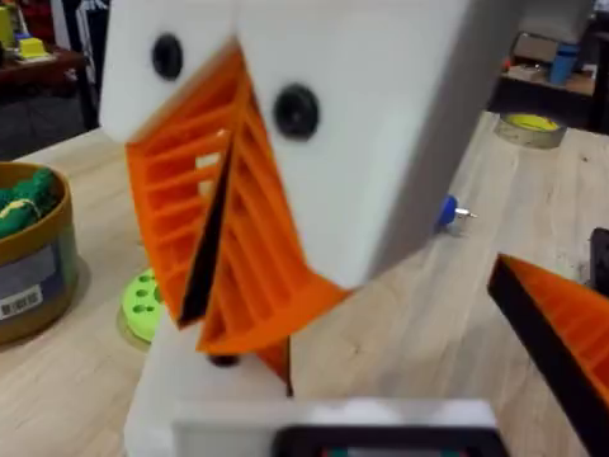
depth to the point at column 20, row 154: 2.529 meters
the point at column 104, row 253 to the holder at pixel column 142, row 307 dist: 0.117 meters
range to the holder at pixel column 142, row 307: 0.368 meters
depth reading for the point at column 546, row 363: 0.145 meters
